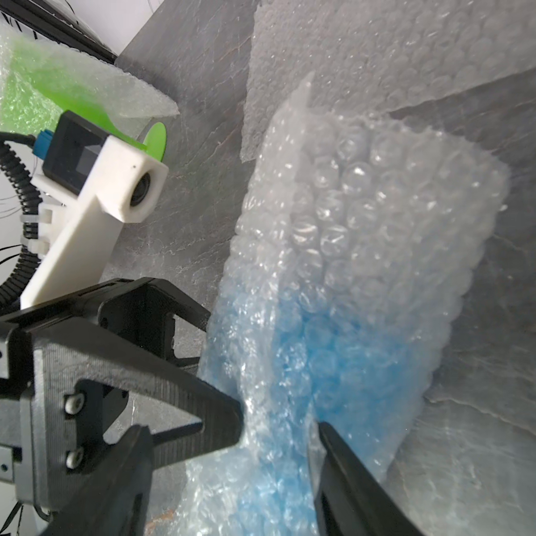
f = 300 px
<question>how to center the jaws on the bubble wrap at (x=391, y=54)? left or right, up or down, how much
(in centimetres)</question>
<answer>right by 9.2 cm, up by 11.3 cm</answer>
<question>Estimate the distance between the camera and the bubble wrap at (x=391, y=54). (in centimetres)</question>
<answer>17.4 cm</answer>
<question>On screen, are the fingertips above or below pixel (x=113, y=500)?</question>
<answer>above</answer>
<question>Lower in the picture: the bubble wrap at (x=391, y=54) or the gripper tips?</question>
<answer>the gripper tips</answer>
